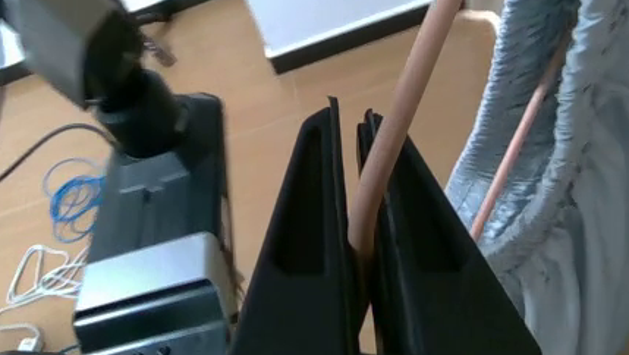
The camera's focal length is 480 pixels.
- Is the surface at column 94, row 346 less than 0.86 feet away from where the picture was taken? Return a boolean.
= False
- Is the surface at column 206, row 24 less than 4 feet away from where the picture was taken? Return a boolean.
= False
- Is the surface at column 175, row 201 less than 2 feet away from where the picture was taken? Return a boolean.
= True
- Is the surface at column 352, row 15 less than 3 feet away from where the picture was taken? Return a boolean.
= False
